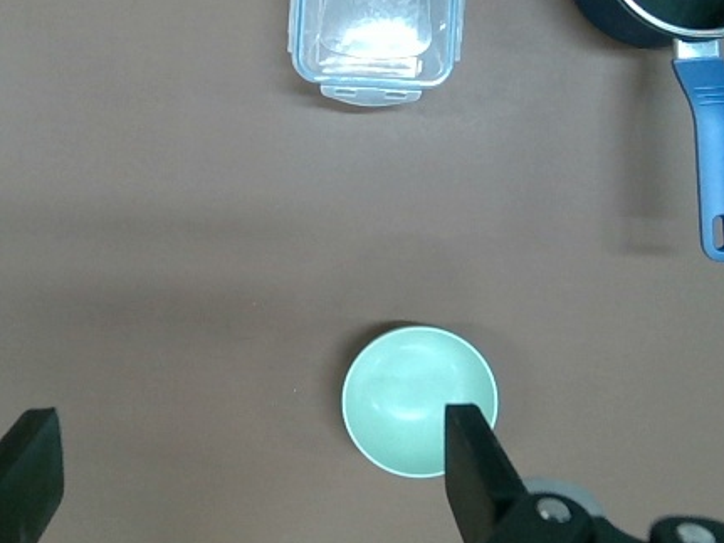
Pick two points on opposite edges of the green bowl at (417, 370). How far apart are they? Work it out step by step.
Real size ≈ 13.6 cm
Edges: (361, 451), (471, 345)
Size in the image = √((471 − 361)² + (451 − 345)²) = 153 px
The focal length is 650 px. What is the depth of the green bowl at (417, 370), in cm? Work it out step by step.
Distance from the camera = focal length × real size ÷ size in the image = 650 × 13.6 ÷ 153 = 57.8 cm
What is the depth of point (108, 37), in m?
0.602
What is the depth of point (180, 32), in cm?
60.0
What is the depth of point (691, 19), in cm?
50.9
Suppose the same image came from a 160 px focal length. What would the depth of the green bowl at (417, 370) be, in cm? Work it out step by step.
Distance from the camera = focal length × real size ÷ size in the image = 160 × 13.6 ÷ 153 = 14.2 cm
